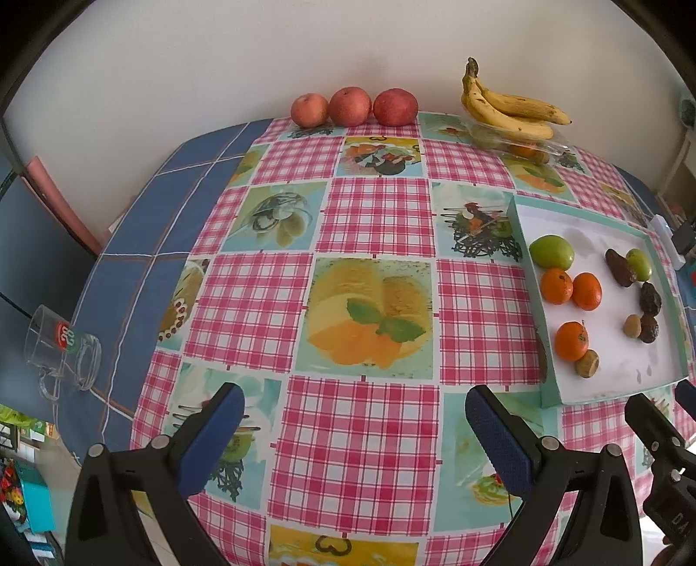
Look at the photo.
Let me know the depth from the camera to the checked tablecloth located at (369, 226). 28.2 cm
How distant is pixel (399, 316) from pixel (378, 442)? 10.8 cm
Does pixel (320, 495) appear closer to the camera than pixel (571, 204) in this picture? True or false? true
